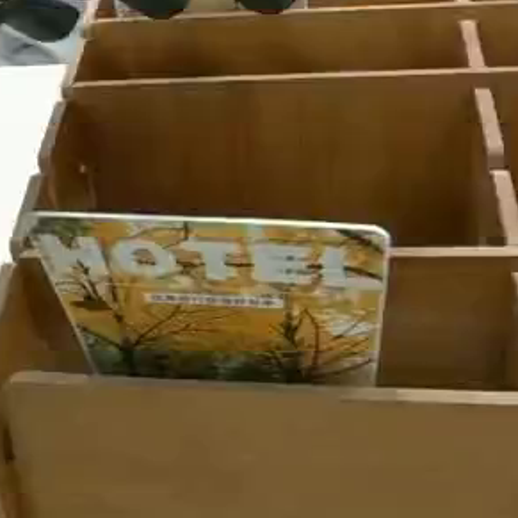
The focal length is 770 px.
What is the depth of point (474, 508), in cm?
12.6
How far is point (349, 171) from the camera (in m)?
0.184
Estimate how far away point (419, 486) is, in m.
0.126
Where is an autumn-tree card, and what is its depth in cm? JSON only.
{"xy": [230, 299], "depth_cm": 11.9}
